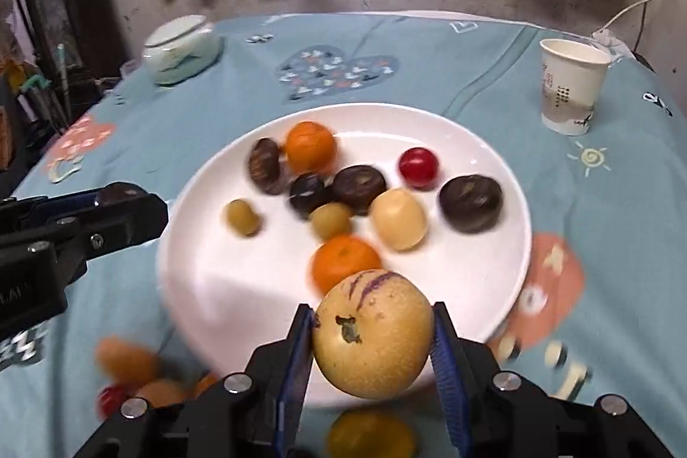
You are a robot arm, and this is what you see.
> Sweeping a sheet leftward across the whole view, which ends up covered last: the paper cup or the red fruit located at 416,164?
The red fruit
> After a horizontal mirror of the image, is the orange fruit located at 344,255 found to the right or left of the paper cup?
Right
